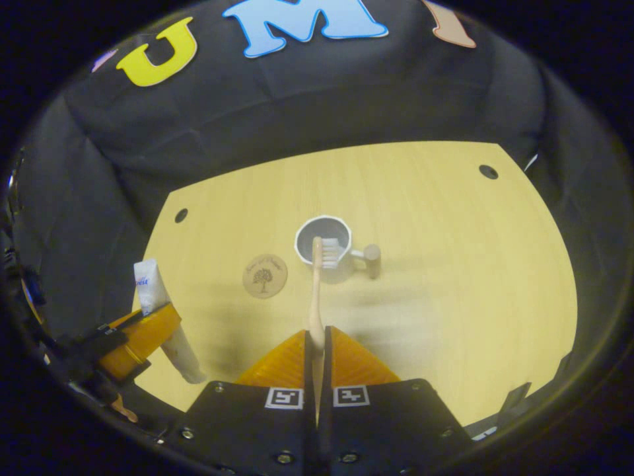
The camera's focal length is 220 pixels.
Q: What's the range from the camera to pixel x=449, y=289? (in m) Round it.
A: Approx. 0.30 m.
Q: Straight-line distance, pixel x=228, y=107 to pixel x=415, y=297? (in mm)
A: Approx. 692 mm.
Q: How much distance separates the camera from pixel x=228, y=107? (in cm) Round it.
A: Approx. 46 cm.
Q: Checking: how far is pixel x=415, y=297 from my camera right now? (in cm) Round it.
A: Approx. 31 cm.
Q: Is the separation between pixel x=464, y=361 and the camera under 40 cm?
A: Yes.
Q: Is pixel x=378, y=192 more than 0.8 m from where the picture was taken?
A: No.
